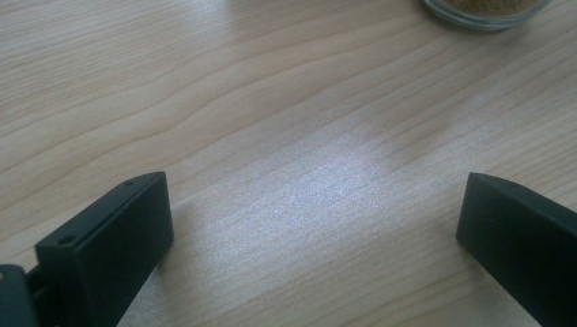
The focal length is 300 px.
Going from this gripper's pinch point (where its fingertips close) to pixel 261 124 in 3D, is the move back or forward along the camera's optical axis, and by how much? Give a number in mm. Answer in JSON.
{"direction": "forward", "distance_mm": 37}

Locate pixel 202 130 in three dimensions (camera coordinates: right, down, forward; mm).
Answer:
(-44, -17, 149)

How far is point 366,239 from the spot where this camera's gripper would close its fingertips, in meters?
0.035

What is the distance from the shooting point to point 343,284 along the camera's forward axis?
11.6cm

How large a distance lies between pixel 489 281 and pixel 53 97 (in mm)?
225

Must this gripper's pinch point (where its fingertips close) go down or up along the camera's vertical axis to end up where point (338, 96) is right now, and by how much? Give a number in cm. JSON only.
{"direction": "up", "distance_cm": 4.4}

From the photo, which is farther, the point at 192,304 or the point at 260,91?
the point at 260,91

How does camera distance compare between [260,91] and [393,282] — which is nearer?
[393,282]

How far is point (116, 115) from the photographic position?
0.502 feet

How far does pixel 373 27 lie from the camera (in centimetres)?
18.2

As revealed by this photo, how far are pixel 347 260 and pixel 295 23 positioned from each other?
0.144 metres

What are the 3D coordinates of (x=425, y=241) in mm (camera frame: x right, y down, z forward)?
(57, 33, 123)

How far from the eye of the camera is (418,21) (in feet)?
0.608

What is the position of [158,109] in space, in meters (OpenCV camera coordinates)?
(-0.068, -0.028, 0.154)

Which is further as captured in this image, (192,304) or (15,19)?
(15,19)

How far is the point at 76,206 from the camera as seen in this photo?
0.130m

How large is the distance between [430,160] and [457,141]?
0.063 feet

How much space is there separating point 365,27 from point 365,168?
9.7cm

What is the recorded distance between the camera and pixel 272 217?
5.06 inches

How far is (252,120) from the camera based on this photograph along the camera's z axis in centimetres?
15.1

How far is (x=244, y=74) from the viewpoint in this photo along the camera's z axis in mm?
166

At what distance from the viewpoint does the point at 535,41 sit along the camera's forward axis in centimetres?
17.5

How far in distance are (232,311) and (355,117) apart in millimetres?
105

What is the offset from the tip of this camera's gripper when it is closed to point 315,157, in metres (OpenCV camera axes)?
(0.003, -0.011, 0.028)

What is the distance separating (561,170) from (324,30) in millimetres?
143
